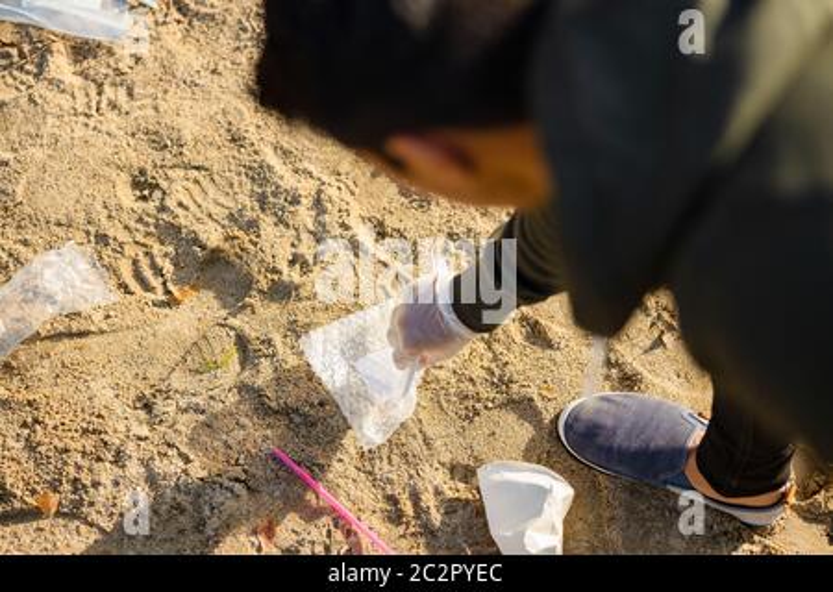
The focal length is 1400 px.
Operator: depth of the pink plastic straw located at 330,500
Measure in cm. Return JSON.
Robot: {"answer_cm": 153.8}
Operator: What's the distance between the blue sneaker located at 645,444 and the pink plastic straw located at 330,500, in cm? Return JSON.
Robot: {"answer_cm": 36.3}
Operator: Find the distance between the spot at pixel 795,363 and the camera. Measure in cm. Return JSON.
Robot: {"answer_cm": 103.9}
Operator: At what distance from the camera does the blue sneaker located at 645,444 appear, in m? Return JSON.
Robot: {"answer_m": 1.588}
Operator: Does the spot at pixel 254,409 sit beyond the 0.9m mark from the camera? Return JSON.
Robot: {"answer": true}
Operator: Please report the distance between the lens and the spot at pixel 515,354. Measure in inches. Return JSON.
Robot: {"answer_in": 64.3}
